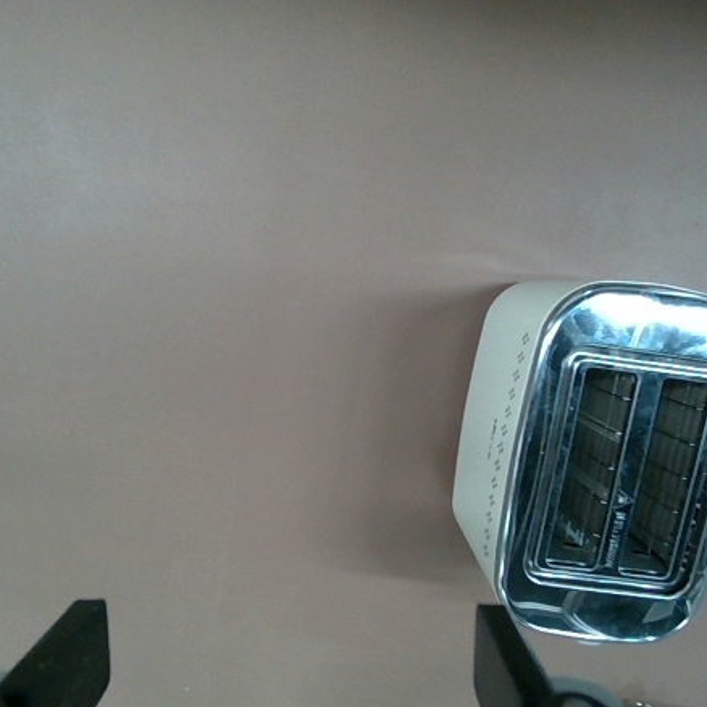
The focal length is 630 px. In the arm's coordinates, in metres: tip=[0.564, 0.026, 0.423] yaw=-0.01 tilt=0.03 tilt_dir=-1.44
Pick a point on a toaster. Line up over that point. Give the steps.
Toaster: at (623, 460)
Spot straight below the gripper: (320, 386)
Error right in the picture: about 0.205 m
Error up in the picture: about -0.029 m
Picture right, in the arm's axes = (cos(yaw), sin(yaw)) = (cos(-0.01), sin(-0.01)) = (1.000, -0.010)
Picture up, in the arm's axes = (-sin(yaw), cos(yaw)) = (0.010, 1.000)
Move = error right * picture right + error up * picture up = 0.205 * (1.000, -0.010) + (-0.029) * (0.010, 1.000) = (0.205, -0.031) m
New position = tip + move = (0.564, 0.026) + (0.205, -0.031) = (0.769, -0.005) m
Length of the move = sqrt(0.205^2 + (-0.031)^2) = 0.207 m
Already lined up (within 0.02 m)? 0.207 >= 0.02, so no
